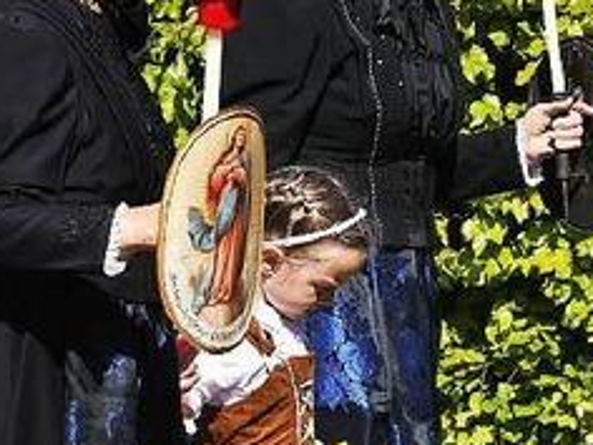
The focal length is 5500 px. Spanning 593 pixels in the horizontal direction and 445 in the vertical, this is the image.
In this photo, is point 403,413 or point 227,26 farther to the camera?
point 403,413

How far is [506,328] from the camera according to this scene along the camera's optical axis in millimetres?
15040

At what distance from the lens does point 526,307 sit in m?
15.1

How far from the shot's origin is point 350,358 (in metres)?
10.8

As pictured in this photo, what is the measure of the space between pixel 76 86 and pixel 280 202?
1.33m

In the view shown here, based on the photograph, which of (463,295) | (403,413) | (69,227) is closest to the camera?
(69,227)

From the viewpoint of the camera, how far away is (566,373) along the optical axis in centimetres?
1511

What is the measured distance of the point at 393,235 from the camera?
10.9m

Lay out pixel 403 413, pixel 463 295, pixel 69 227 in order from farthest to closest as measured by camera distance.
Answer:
pixel 463 295 > pixel 403 413 > pixel 69 227

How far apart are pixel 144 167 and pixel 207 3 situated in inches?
13.6

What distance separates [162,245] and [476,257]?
703cm

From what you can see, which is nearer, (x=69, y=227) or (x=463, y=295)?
(x=69, y=227)

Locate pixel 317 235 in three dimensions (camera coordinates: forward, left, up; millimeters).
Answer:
(9757, -38, -22)

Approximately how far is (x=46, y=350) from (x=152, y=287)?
0.24m

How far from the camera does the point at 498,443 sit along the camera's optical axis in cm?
1532

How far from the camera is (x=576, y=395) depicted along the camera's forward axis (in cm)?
1505

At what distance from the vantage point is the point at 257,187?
835cm

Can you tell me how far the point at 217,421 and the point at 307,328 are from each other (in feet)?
3.11

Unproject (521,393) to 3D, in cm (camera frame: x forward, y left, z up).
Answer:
(1524, -62, -47)

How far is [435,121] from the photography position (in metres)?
11.0

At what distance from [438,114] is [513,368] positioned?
419cm

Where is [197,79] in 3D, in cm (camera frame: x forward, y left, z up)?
(1504, 27, 39)

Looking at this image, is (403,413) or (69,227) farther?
(403,413)
